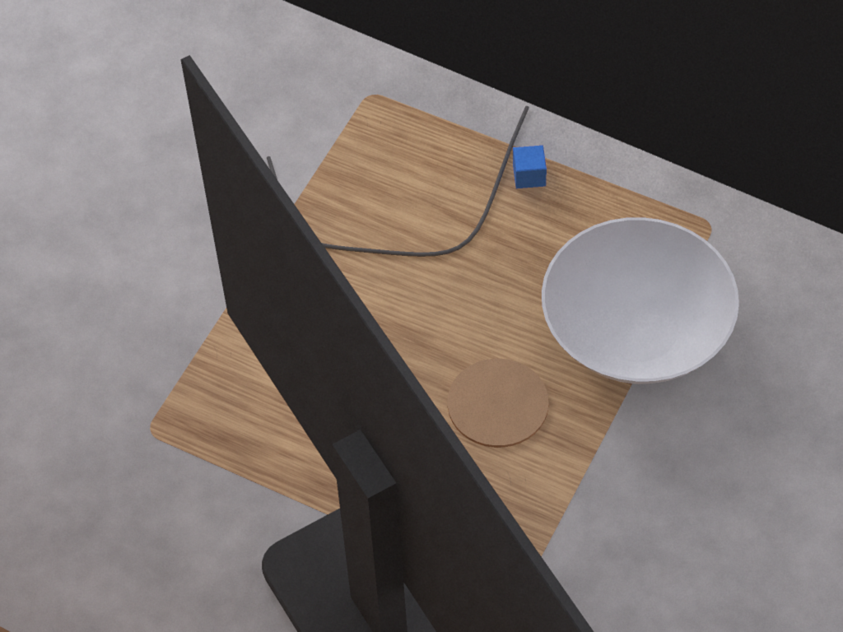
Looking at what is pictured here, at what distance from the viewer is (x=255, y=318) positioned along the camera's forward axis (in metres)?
1.833

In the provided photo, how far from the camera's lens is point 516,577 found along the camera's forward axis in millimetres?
1449

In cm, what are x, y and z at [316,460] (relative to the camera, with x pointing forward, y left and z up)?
(196.8, 9.6, -13.2)

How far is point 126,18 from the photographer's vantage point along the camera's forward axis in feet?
7.426

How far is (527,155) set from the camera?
83.21 inches

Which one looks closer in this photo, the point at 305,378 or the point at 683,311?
the point at 305,378

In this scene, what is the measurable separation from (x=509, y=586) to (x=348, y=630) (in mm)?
416

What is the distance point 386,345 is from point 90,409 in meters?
0.589

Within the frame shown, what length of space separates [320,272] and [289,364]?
0.849 feet

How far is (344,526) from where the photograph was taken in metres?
1.759

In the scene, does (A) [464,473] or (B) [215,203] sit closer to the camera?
(A) [464,473]

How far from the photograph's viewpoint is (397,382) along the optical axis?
1496 millimetres

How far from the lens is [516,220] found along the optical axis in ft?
6.918

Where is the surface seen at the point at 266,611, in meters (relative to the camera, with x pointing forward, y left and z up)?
(1.887, 0.136, -0.259)

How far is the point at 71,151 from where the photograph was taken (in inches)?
85.42

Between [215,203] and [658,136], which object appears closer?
[215,203]

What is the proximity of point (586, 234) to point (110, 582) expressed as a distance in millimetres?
546
